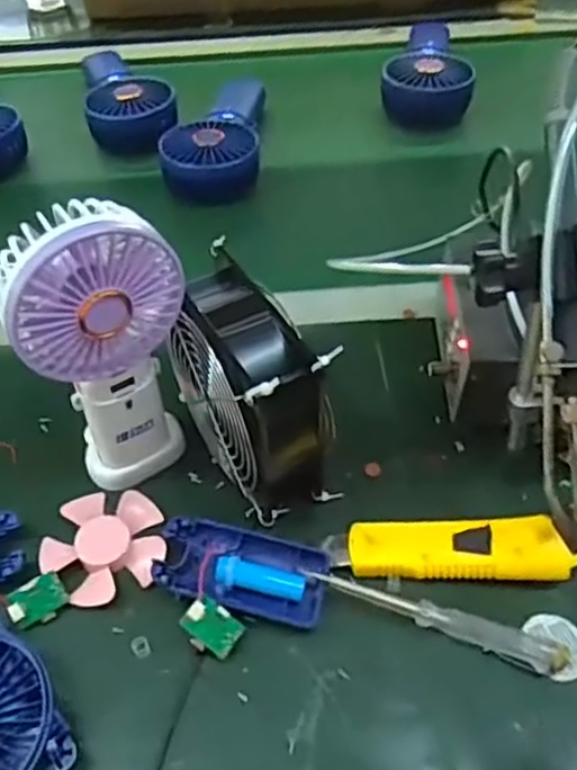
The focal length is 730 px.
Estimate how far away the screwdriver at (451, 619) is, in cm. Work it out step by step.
Edge pixels: (305, 571), (557, 672)
Physical size parallel to the image plane ~ 14.4 cm
Size in pixels = sqrt((557 - 305)**2 + (672 - 571)**2) = 271 px
Depth = focal length * physical size / size in pixels = 730 * 14.4 / 271 = 38.8 cm
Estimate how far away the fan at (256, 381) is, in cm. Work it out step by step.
Edge pixels: (209, 249), (341, 498)
Physical size parallel to the image plane ~ 16.4 cm
Size in pixels = sqrt((341 - 209)**2 + (498 - 249)**2) = 282 px
Depth = focal length * physical size / size in pixels = 730 * 16.4 / 282 = 42.5 cm
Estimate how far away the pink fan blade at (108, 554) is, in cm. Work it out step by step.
Edge pixels: (39, 549), (166, 548)
Physical size parallel to the image plane ~ 7.5 cm
Size in pixels = sqrt((166 - 39)**2 + (549 - 548)**2) = 127 px
Depth = focal length * physical size / size in pixels = 730 * 7.5 / 127 = 43.1 cm
